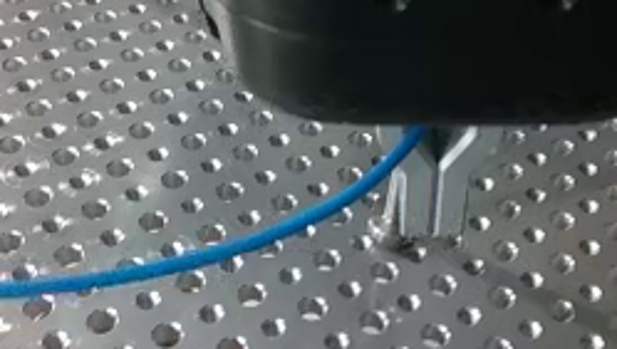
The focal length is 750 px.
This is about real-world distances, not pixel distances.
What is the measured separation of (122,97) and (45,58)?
0.140 ft

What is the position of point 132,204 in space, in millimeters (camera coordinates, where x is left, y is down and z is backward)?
(60, 10, -266)

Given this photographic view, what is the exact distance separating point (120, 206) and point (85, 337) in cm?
5.0

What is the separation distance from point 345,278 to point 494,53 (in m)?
0.17

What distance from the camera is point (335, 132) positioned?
29.4 centimetres

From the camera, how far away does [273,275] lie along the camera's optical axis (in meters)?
0.25

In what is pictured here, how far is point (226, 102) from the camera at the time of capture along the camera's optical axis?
303 millimetres

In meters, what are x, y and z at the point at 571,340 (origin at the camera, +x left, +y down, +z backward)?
(-0.084, 0.053, -0.236)

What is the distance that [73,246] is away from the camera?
0.833 feet

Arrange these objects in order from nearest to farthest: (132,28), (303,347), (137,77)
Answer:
(303,347), (137,77), (132,28)

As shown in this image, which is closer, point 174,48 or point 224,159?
point 224,159

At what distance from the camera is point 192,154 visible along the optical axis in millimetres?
283

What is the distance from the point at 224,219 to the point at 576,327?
123 millimetres

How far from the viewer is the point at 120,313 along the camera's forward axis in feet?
0.78

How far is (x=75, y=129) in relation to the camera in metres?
0.29

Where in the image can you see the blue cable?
(149, 271)

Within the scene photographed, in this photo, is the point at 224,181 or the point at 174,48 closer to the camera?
the point at 224,181

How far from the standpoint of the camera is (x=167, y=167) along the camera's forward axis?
278 millimetres
